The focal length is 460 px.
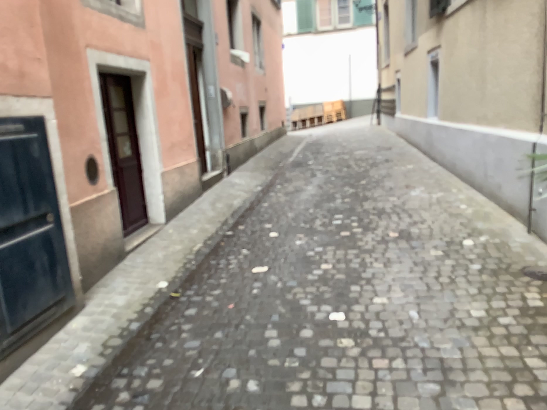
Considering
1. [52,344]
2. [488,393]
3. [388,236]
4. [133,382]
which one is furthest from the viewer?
[388,236]

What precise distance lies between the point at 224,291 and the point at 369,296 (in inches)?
41.9

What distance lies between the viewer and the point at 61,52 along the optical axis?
332 centimetres

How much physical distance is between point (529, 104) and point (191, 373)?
3.53 m

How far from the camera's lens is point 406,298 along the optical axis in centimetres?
311

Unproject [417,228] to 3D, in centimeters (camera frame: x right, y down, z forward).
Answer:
(138, 22, 446)

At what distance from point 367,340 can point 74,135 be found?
250 cm

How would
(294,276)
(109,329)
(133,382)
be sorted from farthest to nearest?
1. (294,276)
2. (109,329)
3. (133,382)

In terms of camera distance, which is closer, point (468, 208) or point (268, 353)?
point (268, 353)

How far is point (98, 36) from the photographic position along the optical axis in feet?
12.8

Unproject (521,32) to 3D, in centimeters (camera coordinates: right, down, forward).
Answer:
(224, -156, 421)

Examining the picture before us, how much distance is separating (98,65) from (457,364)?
363cm

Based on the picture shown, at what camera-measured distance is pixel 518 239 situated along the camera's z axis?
156 inches

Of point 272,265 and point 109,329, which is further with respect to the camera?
point 272,265

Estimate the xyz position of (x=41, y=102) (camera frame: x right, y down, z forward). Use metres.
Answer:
(-1.43, -0.63, 2.85)

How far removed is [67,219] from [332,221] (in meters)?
2.71

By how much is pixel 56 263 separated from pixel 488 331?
8.69 ft

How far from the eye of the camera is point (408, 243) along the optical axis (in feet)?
13.4

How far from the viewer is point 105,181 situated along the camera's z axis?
395 cm

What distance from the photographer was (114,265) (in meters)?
4.03

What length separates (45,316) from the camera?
2.86 metres

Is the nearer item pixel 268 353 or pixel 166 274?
pixel 268 353

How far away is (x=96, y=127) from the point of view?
3.77m
